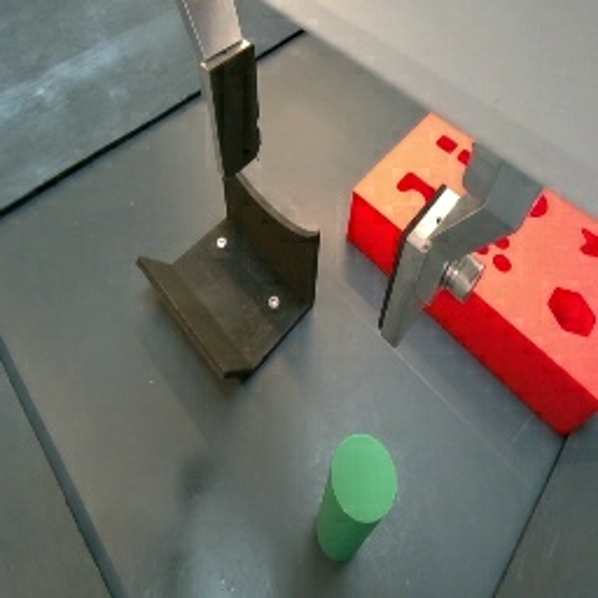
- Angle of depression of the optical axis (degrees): 54 degrees
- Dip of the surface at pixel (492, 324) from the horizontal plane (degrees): 90 degrees
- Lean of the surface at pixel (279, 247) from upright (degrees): 2 degrees
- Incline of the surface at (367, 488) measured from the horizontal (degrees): 0 degrees
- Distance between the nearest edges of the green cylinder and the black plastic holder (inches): 4 inches
